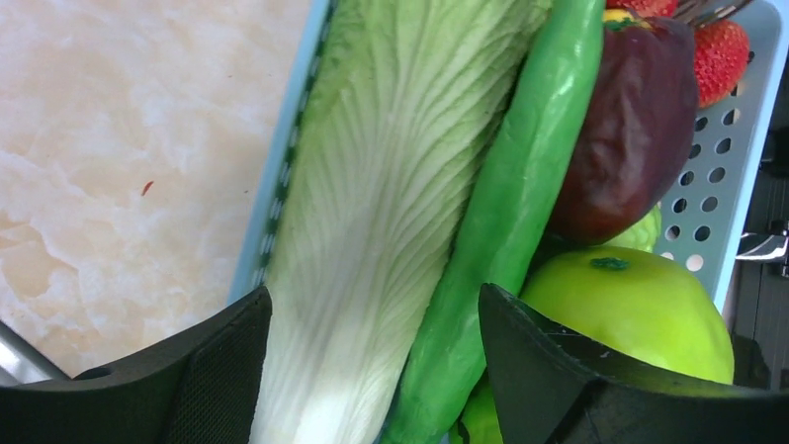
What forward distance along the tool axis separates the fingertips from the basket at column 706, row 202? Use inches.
The basket at column 706, row 202 lies ahead of the gripper tips, along the gripper axis, by 2.6 in.
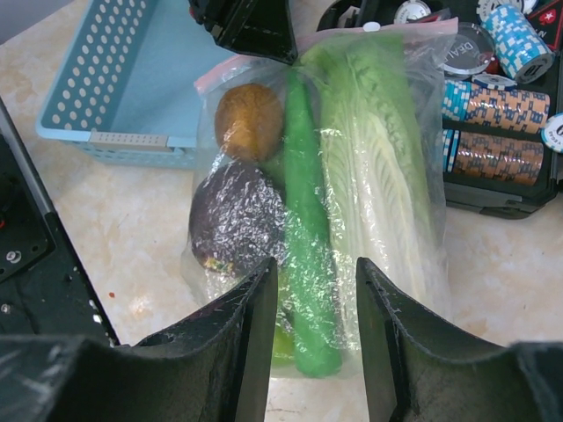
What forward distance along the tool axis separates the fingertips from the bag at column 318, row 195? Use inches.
The bag at column 318, row 195 lies ahead of the gripper tips, along the gripper axis, by 3.9 in.
